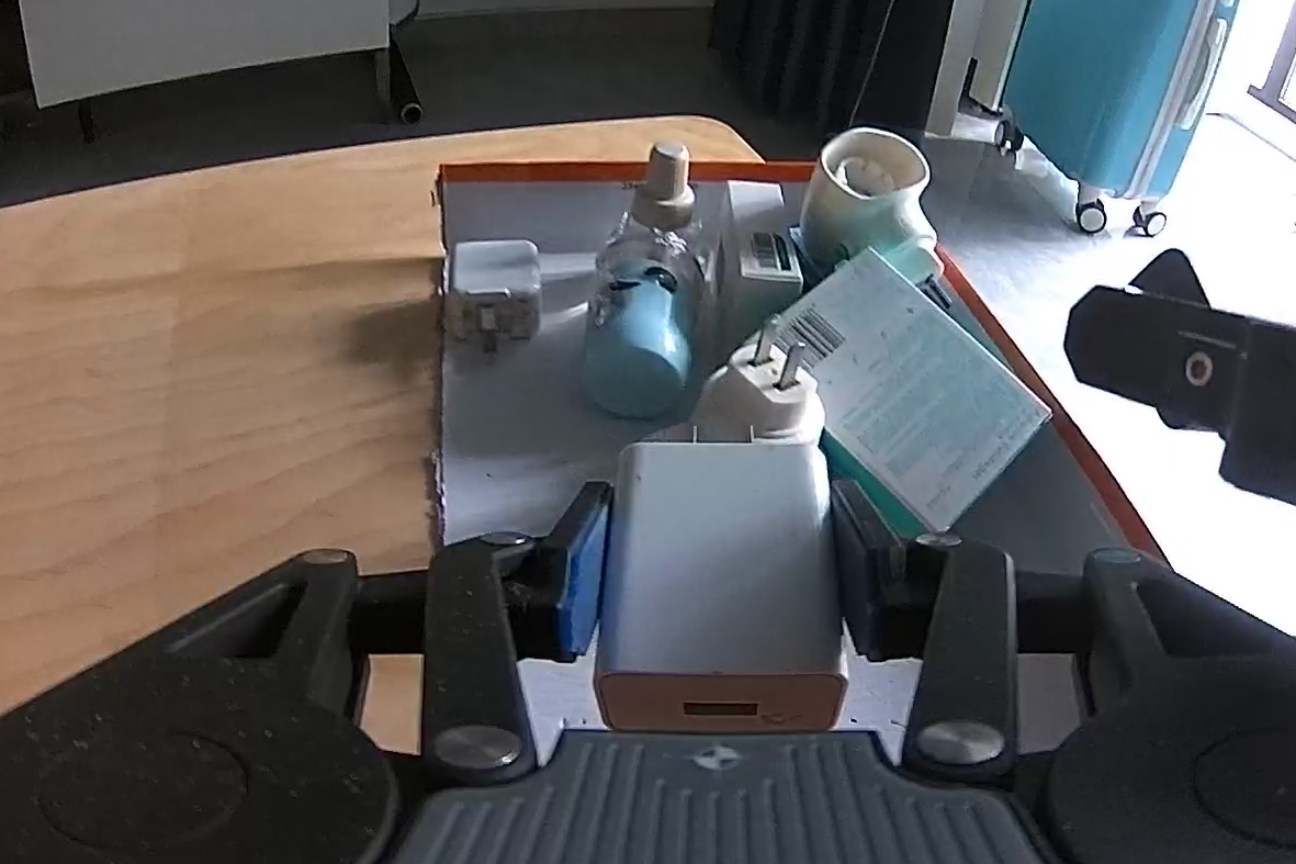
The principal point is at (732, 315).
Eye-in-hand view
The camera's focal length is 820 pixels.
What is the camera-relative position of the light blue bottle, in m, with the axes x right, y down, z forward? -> -0.032, 0.011, 0.302
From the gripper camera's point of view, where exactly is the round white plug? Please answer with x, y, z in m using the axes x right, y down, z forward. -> 0.012, 0.023, 0.251
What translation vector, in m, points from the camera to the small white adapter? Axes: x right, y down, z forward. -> -0.097, -0.013, 0.332
